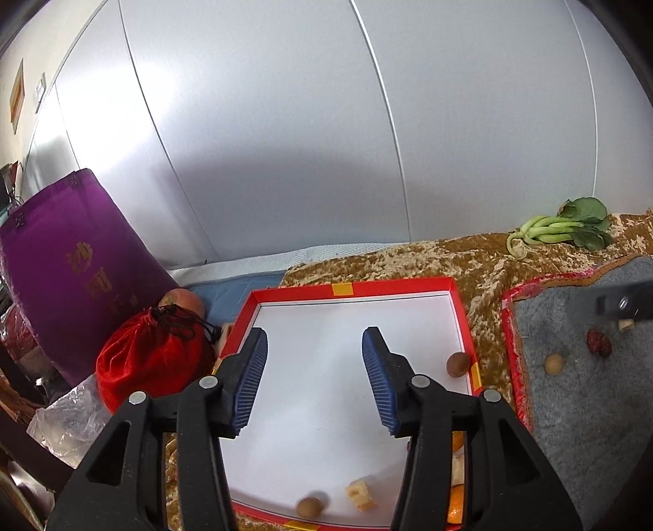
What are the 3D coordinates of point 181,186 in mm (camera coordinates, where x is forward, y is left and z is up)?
(419, 259, 158)

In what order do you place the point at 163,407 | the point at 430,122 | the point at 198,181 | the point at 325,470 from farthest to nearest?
the point at 198,181 → the point at 430,122 → the point at 325,470 → the point at 163,407

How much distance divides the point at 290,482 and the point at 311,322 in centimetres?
18.6

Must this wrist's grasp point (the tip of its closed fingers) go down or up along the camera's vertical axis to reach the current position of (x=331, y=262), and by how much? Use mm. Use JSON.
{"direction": "up", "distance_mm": 44}

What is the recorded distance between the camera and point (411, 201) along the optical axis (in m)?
0.346

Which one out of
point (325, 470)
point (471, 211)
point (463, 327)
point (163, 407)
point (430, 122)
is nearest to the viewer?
point (163, 407)

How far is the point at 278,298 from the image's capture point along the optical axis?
33.3cm

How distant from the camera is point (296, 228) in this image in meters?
0.424

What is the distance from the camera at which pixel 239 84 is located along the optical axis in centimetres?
28.5

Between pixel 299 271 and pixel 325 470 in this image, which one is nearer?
pixel 325 470

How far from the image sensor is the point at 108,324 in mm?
263

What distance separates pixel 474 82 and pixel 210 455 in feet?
1.344

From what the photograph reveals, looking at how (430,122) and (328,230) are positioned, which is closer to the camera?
(430,122)

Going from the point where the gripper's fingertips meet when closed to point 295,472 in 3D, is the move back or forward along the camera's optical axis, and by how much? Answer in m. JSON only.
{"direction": "forward", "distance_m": 0.032}

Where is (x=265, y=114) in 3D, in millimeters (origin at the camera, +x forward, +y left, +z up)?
(311, 72, 224)

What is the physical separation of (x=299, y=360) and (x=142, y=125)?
503 millimetres

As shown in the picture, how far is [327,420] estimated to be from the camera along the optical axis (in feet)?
0.652

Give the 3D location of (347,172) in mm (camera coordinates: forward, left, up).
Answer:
(344, -49, 139)

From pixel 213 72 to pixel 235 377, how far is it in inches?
16.20

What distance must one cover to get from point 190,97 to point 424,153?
37.7cm

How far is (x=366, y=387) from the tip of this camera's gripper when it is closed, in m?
0.125

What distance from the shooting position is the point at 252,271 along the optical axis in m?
0.428

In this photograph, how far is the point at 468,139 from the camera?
10.40 inches

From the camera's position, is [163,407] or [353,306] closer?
[163,407]

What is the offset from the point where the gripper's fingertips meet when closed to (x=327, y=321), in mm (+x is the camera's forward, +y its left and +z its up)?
(164, -15, -29)

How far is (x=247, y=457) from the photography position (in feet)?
0.591

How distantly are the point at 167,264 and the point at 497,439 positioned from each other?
683 millimetres
